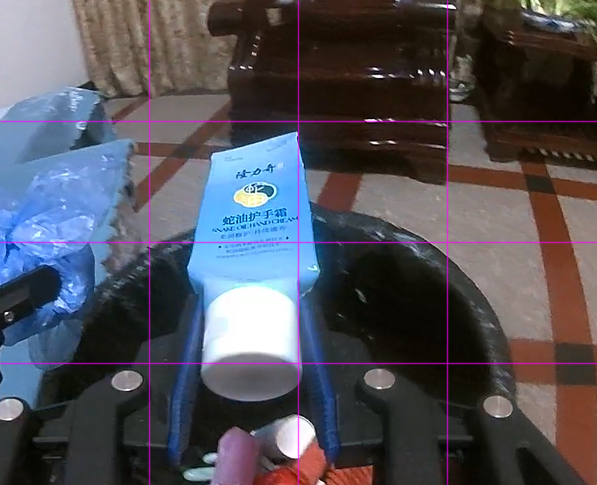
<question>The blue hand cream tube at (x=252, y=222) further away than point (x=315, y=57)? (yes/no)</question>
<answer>No.</answer>
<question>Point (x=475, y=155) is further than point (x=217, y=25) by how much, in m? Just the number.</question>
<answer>0.214</answer>
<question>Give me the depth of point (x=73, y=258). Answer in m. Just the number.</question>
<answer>0.174</answer>
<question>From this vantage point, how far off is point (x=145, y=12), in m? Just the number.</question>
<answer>1.987</answer>
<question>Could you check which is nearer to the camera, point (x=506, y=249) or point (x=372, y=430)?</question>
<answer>point (x=372, y=430)</answer>
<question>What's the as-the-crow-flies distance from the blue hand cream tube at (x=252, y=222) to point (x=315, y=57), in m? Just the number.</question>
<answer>1.396</answer>
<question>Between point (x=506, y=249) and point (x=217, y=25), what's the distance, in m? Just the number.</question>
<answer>1.158</answer>
